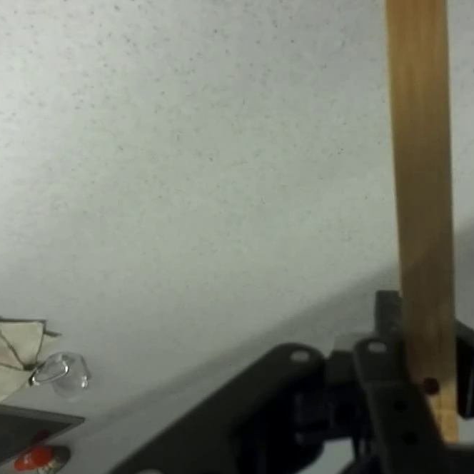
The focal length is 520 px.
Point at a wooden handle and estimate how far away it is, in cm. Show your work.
Pixel: (431, 283)
Opposite edges: (397, 221), (451, 219)
Apparent size = sqrt((451 - 397)^2 + (221 - 219)^2) = 54 px
Real size ≈ 1.2 cm
Depth = focal length * real size / apparent size = 520 * 1.2 / 54 = 11.6 cm
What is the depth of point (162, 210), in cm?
41.0
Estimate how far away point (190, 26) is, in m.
0.28
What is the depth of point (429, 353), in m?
0.13
